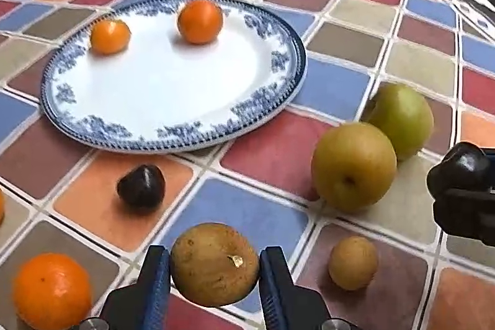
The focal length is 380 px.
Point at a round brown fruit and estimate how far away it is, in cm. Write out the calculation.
Position in the image: (214, 264)
Edge pixels: (171, 265), (257, 265)
Size in the image = 257 − 171 = 86 px
True size ≈ 2.6 cm
Distance = focal length × true size / size in the image = 380 × 2.6 / 86 = 11.5 cm
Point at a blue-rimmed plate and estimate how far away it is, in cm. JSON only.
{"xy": [268, 106], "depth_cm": 25.5}
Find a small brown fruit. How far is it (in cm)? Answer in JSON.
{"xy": [352, 262], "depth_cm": 17.0}
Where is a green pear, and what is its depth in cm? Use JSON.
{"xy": [402, 118], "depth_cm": 20.5}
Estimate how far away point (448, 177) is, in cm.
13.3
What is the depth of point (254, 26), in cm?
33.6
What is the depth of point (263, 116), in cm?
24.7
